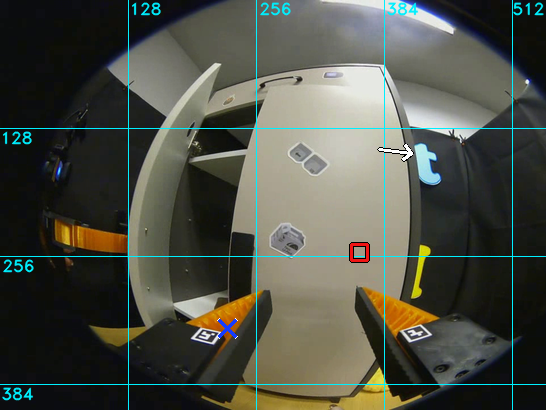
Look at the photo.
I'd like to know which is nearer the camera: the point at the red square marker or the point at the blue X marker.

point at the blue X marker

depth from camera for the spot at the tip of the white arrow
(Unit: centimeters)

20.7

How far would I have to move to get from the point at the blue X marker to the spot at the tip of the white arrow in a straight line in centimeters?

32.2

